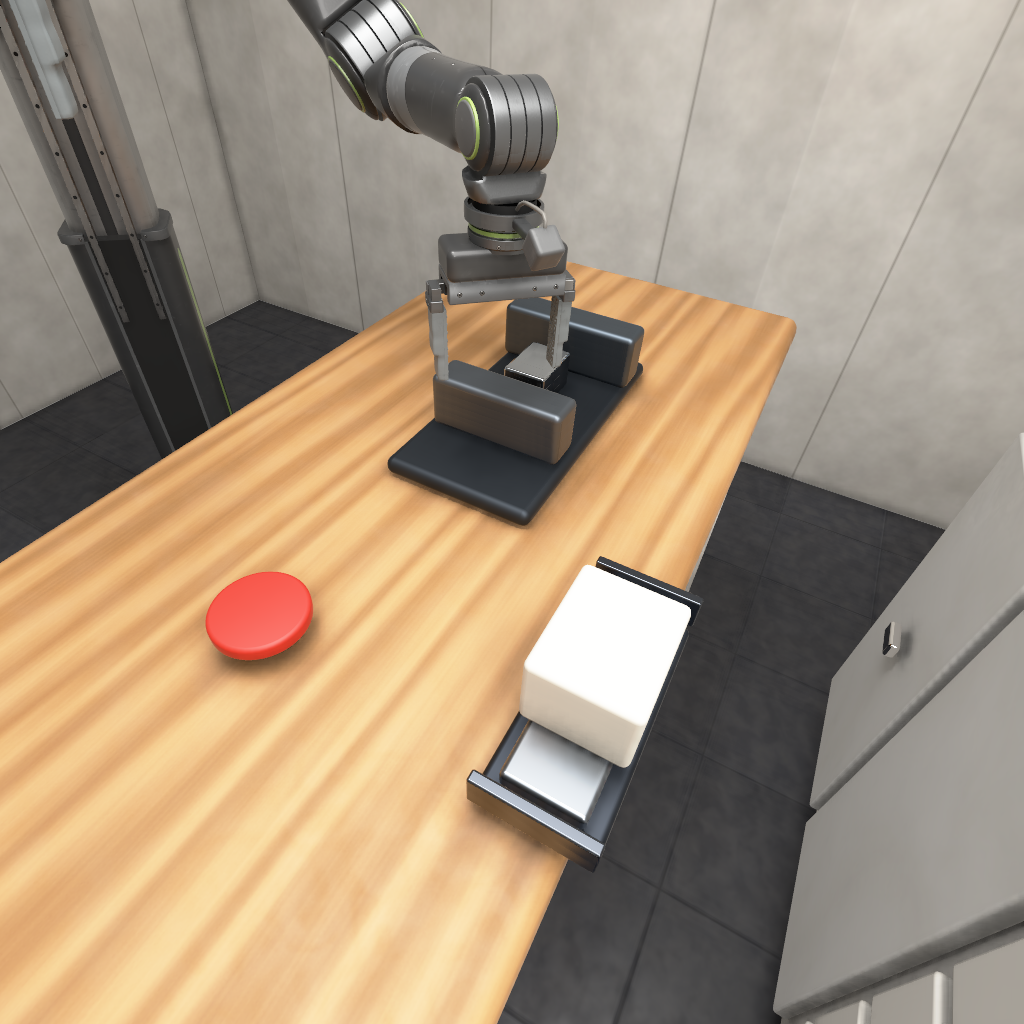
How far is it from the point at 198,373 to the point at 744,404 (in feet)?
3.302

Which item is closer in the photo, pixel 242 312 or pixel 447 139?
pixel 447 139

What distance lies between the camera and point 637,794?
51.21 inches

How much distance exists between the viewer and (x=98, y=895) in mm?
400

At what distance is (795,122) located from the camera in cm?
150.3

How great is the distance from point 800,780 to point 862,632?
1.631 ft

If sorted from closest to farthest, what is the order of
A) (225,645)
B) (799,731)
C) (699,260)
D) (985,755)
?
(225,645)
(985,755)
(799,731)
(699,260)

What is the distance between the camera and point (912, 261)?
1558mm

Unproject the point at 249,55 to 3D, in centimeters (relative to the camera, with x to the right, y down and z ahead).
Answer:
(-89.8, -156.1, 210.7)

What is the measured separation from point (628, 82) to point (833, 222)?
2.129ft

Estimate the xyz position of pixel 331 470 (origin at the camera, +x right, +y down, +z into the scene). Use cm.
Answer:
(-20.9, -4.8, 71.2)

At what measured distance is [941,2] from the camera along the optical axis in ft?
4.165

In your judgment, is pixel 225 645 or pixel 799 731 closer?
pixel 225 645

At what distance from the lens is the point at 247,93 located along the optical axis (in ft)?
7.224

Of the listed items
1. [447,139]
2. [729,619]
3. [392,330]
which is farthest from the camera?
[729,619]

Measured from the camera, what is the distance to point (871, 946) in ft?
2.400

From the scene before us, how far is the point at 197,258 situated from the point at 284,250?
338 millimetres

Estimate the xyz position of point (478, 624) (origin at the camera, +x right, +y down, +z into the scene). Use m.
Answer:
(-0.031, 0.103, 0.567)

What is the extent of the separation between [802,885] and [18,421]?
2605mm

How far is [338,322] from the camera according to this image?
2679 millimetres

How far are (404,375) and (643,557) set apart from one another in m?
0.437

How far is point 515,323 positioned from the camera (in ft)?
2.750

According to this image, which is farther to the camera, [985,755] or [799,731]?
[799,731]
